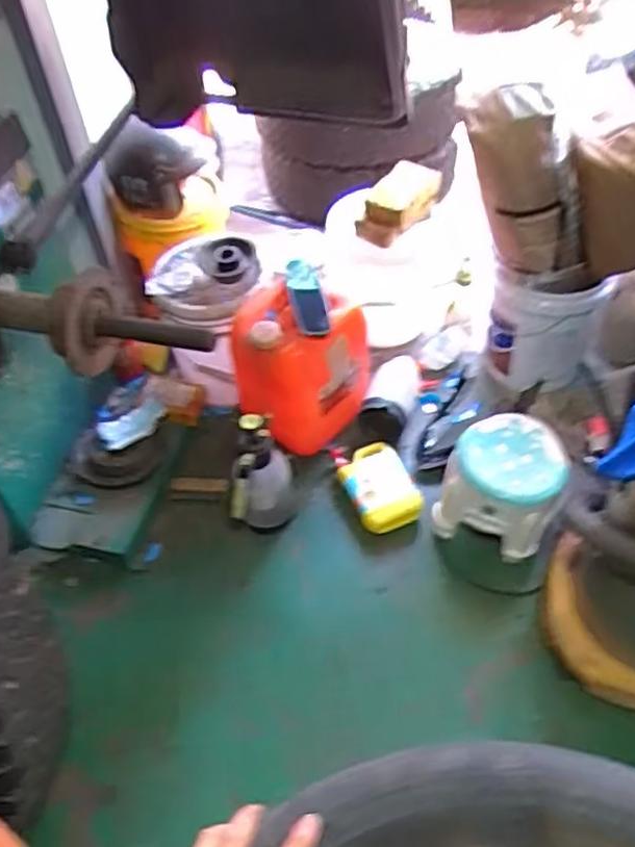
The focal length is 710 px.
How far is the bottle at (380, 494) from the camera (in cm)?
176.4
